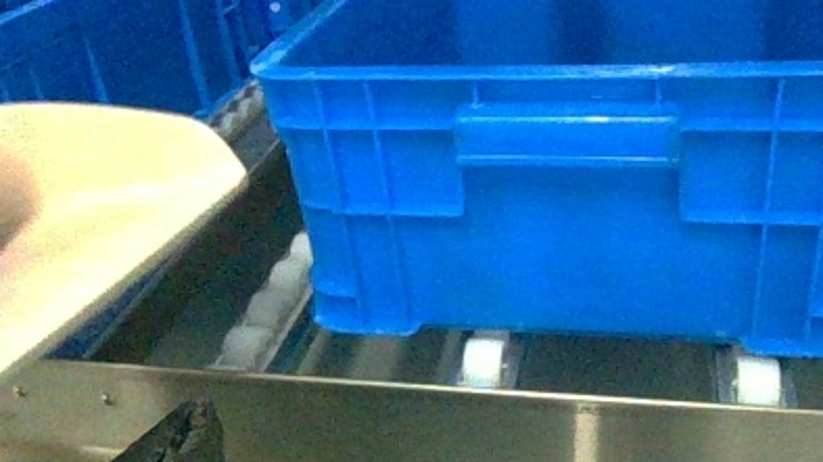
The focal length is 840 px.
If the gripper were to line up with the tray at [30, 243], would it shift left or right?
Left, no doubt.
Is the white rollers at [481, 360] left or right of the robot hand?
I'm going with left.
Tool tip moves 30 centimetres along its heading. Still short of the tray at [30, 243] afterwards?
No.
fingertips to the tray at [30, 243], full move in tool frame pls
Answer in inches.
In the gripper's own frame, the offset from the fingertips to the tray at [30, 243] is 8.1 inches to the left, 4.7 inches down and 8.6 inches forward.
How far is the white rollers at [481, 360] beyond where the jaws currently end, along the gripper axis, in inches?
11.2 inches from the fingertips.
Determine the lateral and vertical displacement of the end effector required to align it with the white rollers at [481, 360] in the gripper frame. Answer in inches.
Move the gripper 0.6 inches to the left and 9.3 inches down.
